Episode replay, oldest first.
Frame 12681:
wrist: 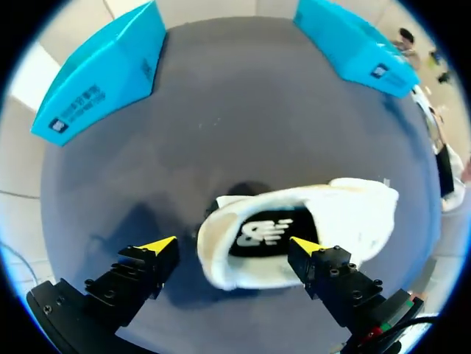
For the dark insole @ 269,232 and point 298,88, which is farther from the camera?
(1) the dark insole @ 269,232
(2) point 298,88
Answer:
2
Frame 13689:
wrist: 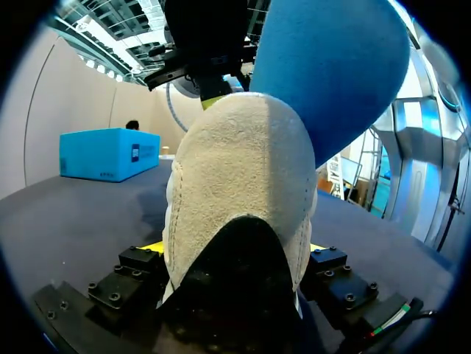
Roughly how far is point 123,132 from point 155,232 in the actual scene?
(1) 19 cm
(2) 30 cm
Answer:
2
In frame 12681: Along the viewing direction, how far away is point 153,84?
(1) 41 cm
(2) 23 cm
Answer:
2
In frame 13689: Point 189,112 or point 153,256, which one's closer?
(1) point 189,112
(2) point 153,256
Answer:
2
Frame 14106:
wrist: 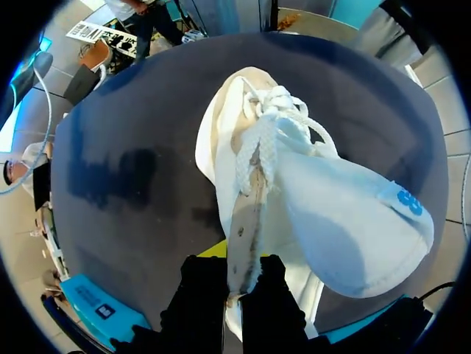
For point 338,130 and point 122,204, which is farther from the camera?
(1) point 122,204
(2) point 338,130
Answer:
1
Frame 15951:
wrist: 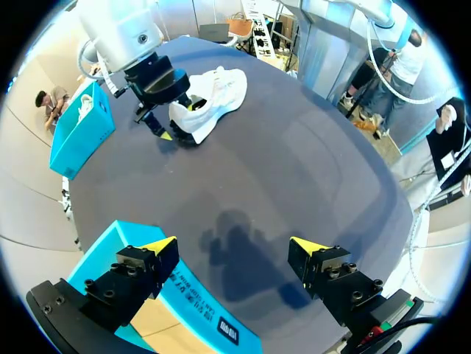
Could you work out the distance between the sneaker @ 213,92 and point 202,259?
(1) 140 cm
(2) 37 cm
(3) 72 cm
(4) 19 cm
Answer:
2
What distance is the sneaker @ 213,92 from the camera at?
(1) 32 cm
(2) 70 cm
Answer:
1
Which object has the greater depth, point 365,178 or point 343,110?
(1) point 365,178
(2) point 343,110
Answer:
2
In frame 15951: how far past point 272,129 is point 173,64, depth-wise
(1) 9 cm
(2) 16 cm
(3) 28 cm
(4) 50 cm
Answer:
2
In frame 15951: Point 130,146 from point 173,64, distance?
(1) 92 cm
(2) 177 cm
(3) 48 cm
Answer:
3
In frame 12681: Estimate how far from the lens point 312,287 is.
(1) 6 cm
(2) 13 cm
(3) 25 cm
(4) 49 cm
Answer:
1
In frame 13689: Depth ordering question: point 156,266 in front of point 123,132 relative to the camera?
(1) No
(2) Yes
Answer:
2
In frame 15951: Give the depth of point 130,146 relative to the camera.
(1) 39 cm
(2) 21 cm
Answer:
1
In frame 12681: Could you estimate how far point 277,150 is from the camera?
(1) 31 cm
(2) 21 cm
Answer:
2
